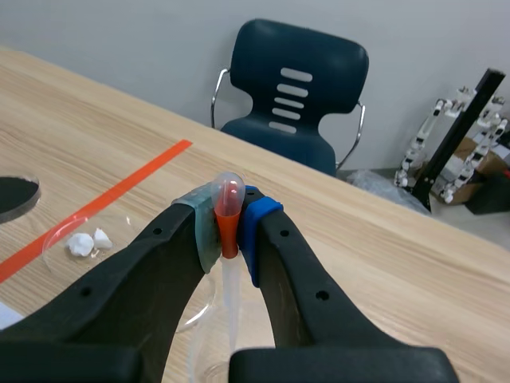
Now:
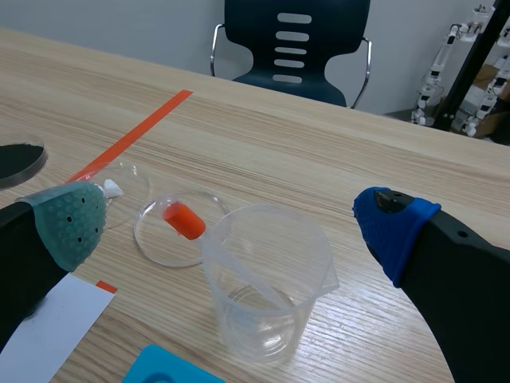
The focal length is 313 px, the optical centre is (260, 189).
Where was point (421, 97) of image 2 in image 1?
[405, 160]
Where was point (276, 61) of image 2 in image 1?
[274, 110]
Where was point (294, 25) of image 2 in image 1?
[295, 81]
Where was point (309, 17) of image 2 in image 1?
[310, 76]
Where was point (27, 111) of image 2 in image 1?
[27, 141]
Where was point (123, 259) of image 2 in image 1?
hidden
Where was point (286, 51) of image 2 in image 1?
[285, 102]
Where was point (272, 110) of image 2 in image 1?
[266, 173]
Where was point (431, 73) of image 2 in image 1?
[416, 139]
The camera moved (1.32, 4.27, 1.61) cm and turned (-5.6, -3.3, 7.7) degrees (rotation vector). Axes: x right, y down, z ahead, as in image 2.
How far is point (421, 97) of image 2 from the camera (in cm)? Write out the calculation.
In image 1: (405, 160)
Lens distortion: small
Corrected for the turn = (405, 160) rotated by (5.6, 3.3, -7.7) degrees = (423, 106)
Disparity in y = 106 − 97 = 9 px, too small to triangulate
Estimated depth ≈ 161.3 cm
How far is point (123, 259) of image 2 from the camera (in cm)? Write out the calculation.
In image 1: hidden, so can't triangulate
Estimated depth ≈ 28.0 cm
